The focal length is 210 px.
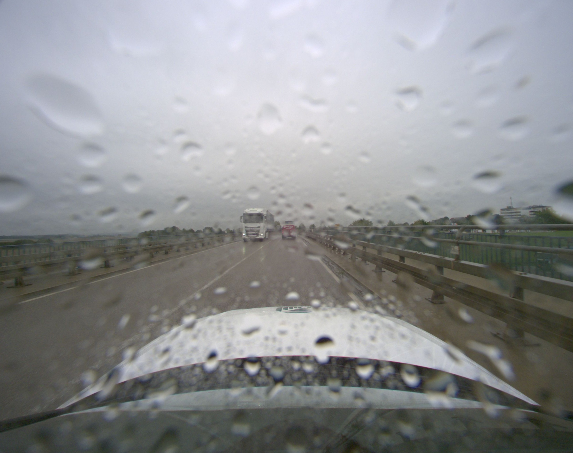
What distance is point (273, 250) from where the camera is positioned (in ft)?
45.3

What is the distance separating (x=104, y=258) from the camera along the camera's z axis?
789cm

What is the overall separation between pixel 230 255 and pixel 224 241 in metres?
11.9

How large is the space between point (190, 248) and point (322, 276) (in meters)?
11.9

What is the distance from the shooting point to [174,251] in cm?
1363

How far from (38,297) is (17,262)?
6.33ft

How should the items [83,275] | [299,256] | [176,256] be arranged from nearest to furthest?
[83,275], [299,256], [176,256]

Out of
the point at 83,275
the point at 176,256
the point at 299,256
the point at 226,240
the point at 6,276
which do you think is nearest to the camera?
the point at 6,276

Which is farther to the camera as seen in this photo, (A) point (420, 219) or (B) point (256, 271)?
(A) point (420, 219)

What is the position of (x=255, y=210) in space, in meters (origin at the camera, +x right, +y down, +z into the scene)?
(-4.12, -1.72, 25.21)

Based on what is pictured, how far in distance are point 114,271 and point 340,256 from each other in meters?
8.81

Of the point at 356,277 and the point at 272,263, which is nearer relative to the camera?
the point at 356,277

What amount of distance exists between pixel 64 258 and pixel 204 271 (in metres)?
4.05

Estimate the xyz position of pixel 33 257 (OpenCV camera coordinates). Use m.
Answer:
(-7.11, 0.87, 5.92)

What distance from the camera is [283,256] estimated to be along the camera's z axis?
1078cm

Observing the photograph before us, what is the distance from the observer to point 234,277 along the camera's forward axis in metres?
6.46

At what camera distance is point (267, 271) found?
289 inches

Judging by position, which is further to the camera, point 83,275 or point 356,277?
point 83,275

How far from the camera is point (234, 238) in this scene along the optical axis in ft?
88.9

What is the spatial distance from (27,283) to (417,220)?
85.3 m

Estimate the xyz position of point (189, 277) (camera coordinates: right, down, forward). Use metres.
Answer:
(-3.08, 1.57, 6.55)

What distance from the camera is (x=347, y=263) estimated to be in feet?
26.1

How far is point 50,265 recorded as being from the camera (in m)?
6.18
